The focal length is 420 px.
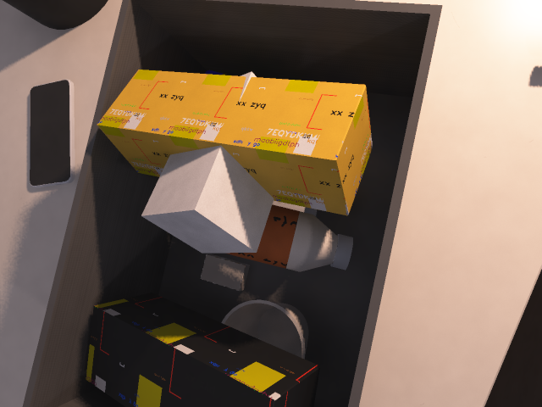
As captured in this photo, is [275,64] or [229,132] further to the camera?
[275,64]

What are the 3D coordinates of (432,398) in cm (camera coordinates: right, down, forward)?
(16.0, 19.4, 41.5)

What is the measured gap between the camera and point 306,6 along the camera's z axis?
314mm

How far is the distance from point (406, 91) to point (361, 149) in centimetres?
17.1

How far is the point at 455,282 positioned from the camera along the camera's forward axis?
1.380ft

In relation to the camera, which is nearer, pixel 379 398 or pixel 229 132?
pixel 229 132

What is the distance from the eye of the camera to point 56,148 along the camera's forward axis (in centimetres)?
56.6

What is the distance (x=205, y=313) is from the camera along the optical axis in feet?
1.599

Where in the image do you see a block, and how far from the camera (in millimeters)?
(224, 272), 470 millimeters

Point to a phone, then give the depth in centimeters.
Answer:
[52,134], 57.1 centimeters

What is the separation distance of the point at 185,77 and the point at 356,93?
0.145 m

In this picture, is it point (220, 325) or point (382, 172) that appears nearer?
point (220, 325)

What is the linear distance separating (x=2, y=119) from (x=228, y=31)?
41.8 cm

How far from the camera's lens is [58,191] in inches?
22.37

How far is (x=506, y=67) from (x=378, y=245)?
0.224 meters

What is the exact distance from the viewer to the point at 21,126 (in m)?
0.598

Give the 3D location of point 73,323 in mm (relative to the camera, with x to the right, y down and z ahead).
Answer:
(-177, 107, 373)

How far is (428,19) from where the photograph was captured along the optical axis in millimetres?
295

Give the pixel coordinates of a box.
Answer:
(190,359)

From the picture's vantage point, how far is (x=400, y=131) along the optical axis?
44.8 cm
